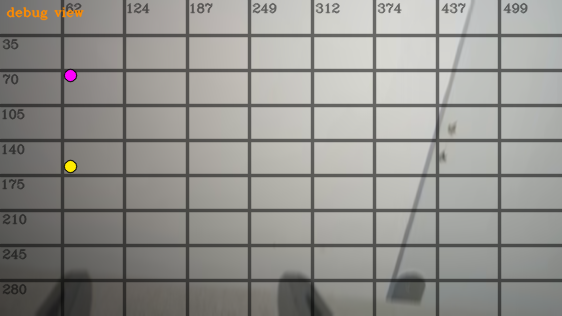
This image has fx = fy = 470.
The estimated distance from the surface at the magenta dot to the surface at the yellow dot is 12 centimeters.
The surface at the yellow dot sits 57 centimeters from the camera.
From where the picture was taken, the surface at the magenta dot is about 53 centimeters away.
